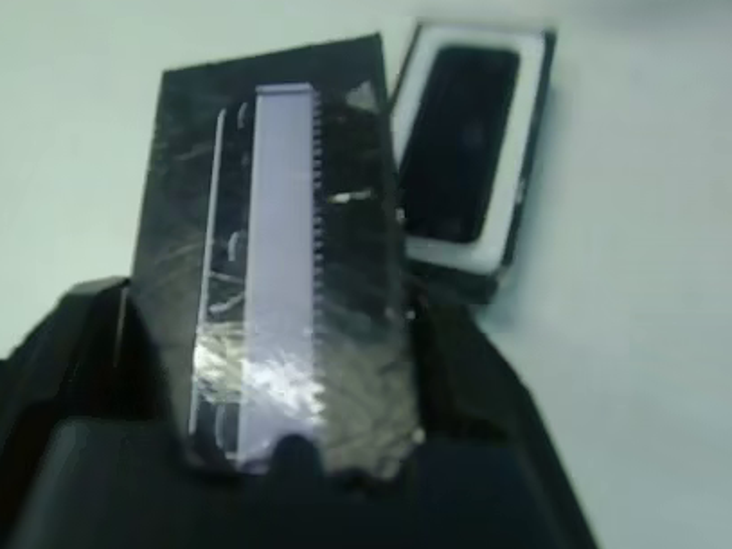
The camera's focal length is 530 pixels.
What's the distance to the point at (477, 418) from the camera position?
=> Around 78 millimetres
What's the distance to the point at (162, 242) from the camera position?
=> Around 102 millimetres
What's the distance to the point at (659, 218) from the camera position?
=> Around 196 millimetres
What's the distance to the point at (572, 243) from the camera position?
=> Around 191 millimetres
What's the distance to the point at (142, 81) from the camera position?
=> Around 232 millimetres
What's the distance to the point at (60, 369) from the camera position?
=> Around 72 millimetres
